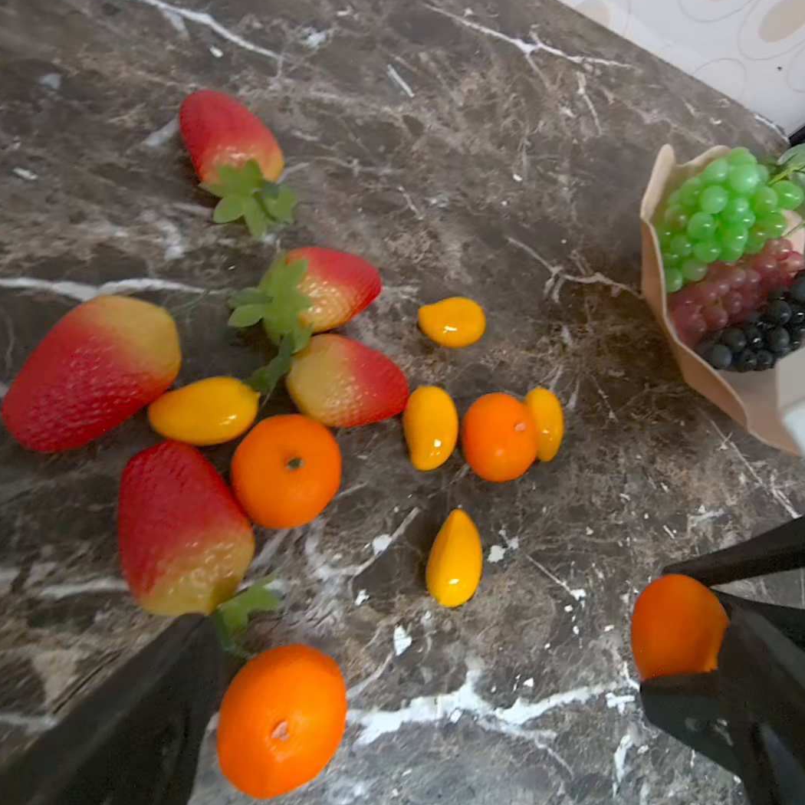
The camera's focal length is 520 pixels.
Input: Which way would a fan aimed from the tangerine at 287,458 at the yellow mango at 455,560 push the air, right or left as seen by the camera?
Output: Right.
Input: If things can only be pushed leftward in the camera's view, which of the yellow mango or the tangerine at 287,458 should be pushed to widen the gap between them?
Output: The tangerine.
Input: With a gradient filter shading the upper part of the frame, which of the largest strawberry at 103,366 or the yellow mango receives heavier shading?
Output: The largest strawberry.
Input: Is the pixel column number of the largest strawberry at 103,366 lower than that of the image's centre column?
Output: Yes.
